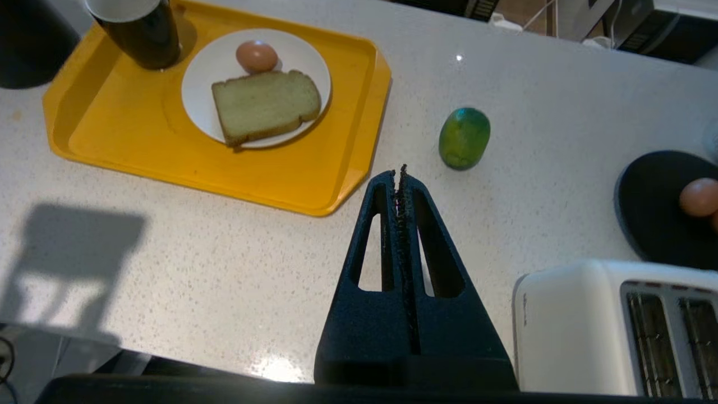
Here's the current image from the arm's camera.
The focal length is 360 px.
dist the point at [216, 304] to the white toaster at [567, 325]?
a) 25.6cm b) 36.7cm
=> b) 36.7cm
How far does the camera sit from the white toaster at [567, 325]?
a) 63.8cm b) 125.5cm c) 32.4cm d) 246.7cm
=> c) 32.4cm
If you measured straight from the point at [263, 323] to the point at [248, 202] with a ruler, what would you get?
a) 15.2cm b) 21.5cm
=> a) 15.2cm
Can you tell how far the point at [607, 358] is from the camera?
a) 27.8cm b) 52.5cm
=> a) 27.8cm
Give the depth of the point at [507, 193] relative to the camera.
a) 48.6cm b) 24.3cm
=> a) 48.6cm
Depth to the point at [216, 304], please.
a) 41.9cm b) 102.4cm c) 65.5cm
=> a) 41.9cm
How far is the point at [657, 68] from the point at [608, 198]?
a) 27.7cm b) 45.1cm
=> a) 27.7cm
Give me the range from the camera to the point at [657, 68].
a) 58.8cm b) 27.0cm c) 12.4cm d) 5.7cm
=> a) 58.8cm
